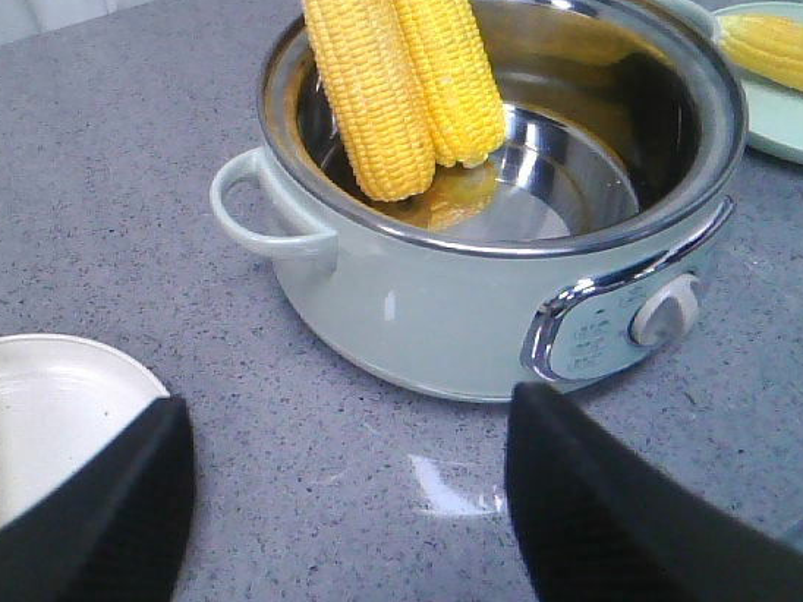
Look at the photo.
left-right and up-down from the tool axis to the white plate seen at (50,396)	Left: 16 cm and down: 14 cm
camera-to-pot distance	30 cm
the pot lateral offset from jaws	Right: 9 cm
